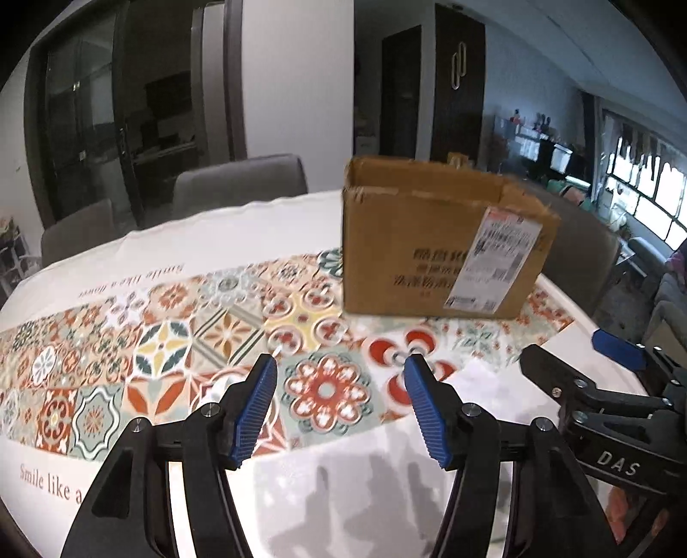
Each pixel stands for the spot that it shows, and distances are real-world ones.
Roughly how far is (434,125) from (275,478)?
274.1 cm

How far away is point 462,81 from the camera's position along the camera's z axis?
1.769 metres

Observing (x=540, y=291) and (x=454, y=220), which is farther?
(x=540, y=291)

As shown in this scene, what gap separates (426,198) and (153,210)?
3673 mm

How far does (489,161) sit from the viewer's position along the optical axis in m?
2.330

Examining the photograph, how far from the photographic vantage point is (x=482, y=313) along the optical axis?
28.7cm

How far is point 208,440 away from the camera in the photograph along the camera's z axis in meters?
0.061

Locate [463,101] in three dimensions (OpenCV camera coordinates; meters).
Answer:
(1.230, -1.908, 1.915)

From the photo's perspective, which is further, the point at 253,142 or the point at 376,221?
the point at 253,142

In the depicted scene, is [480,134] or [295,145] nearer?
[295,145]

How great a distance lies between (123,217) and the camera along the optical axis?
1226 mm

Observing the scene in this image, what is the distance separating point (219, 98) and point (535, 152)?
357.1 cm

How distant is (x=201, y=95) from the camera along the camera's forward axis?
1.064 meters

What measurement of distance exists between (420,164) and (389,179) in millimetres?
48

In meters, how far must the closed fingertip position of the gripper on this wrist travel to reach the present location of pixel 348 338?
0.149

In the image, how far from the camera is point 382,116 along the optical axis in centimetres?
294.2

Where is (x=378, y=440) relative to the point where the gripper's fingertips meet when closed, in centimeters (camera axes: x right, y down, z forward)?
(3.1, 8.6, 6.0)

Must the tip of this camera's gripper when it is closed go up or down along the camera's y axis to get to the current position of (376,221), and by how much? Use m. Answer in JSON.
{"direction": "up", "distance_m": 0.097}

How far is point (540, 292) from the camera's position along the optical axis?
1.113ft

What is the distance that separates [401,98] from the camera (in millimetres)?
2447

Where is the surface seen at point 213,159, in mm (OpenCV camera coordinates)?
(-754, -790, 1298)

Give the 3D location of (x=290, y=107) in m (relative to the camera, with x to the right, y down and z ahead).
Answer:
(-0.255, -0.954, 1.101)

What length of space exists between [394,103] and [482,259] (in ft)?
10.939

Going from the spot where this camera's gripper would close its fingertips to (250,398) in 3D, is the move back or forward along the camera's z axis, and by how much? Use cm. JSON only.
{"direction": "back", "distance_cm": 4.7}

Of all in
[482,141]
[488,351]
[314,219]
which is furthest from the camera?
[482,141]

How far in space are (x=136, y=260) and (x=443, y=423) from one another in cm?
57.7

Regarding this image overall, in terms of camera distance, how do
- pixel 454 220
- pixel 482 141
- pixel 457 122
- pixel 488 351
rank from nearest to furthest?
pixel 454 220
pixel 488 351
pixel 457 122
pixel 482 141
